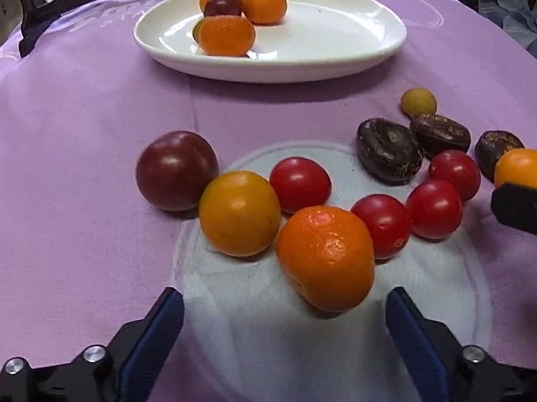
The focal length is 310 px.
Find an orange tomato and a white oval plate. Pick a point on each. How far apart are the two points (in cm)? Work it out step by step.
Orange tomato: pixel (239, 205), depth ≈ 12.1 cm
White oval plate: pixel (331, 32), depth ≈ 27.2 cm
Difference in the image plane ≈ 19.3 cm
Depth difference = 27.2 − 12.1 = 15.1 cm
Distance = √(difference in the image plane² + depth difference²) = √(19.3² + 15.1²) = 24.5 cm
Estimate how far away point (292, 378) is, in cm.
11.2
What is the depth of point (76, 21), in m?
0.331
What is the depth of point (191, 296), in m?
0.130
